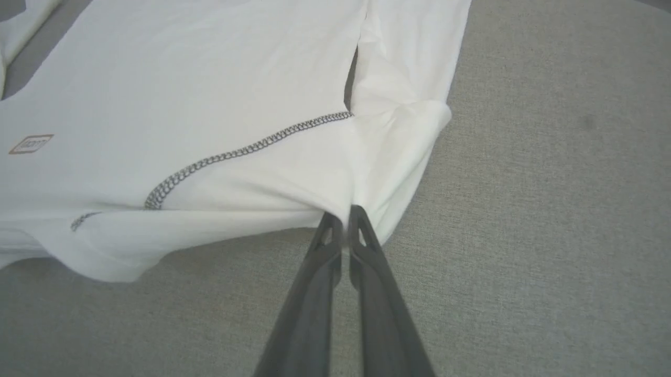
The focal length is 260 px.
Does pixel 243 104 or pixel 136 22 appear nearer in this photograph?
pixel 243 104

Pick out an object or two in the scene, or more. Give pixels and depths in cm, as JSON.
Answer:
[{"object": "fabric", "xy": [183, 104], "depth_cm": 22.1}]

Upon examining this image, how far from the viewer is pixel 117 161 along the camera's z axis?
20.3cm

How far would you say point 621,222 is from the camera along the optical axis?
16.3cm

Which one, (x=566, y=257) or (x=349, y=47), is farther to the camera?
(x=349, y=47)

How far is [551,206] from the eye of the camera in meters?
0.171

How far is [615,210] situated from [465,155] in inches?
4.07

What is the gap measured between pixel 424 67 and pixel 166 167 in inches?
8.52

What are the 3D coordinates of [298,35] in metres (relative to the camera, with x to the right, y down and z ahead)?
(-0.034, -0.141, 0.237)

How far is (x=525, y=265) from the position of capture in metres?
0.161

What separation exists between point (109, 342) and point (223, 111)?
0.615 feet

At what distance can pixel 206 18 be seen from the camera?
0.856 ft

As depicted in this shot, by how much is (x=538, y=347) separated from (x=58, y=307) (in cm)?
33.0

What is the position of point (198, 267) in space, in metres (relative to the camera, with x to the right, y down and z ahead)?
(-0.096, 0.056, 0.179)

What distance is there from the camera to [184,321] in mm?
171

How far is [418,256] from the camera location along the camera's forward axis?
0.169 m

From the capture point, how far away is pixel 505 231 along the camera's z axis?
0.169m
